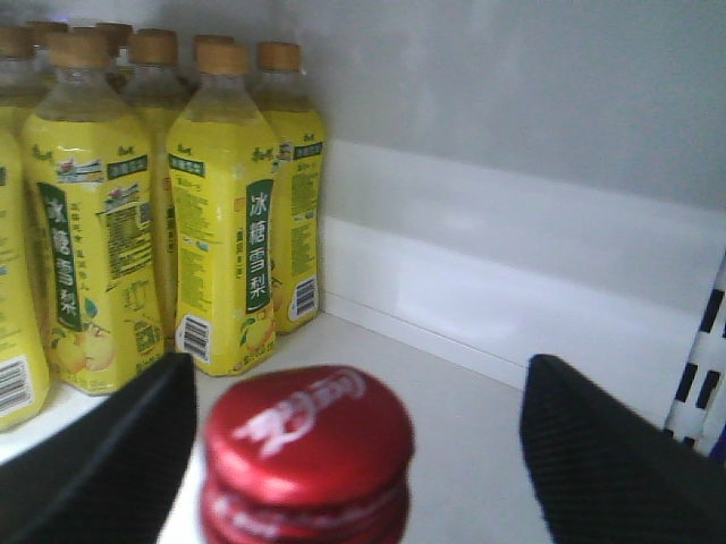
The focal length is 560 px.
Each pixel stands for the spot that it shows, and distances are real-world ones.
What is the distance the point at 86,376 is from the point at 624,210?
336 mm

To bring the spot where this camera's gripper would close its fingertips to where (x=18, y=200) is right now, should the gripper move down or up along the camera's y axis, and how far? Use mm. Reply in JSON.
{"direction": "up", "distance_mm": 59}

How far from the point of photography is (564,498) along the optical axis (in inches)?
3.95

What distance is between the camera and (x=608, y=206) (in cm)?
33.4

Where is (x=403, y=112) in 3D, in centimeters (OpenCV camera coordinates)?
(2.7, -9.8, 38.7)

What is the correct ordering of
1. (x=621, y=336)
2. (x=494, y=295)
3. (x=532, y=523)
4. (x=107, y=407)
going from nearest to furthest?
(x=107, y=407) < (x=532, y=523) < (x=621, y=336) < (x=494, y=295)

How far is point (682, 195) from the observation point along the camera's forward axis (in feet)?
1.020

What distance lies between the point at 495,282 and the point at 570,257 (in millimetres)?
54

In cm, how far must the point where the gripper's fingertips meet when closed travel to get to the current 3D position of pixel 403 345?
32.1

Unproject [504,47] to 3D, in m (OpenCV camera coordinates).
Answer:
(0.084, -0.125, 0.339)

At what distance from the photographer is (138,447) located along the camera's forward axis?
8.8 cm

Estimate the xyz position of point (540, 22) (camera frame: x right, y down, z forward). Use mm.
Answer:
(100, -133, 324)

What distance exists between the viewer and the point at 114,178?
1.018 feet

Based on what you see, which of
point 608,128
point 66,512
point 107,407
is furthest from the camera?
point 608,128

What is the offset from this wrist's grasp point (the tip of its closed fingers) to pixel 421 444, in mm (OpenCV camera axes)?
(34, 84, 217)

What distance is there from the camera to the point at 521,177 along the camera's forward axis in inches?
14.06

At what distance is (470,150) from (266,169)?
0.133 metres

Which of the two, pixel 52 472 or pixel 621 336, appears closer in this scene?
pixel 52 472

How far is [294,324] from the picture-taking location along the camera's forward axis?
436 millimetres

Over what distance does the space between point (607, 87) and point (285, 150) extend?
200mm

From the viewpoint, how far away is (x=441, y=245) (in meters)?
0.401

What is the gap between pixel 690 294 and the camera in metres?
0.323

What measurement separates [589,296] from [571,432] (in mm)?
279

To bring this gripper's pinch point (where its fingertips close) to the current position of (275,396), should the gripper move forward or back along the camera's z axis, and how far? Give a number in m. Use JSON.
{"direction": "back", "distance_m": 0.044}

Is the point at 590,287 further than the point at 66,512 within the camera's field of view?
Yes

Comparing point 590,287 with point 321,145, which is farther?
point 321,145

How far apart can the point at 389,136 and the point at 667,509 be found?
0.348 metres
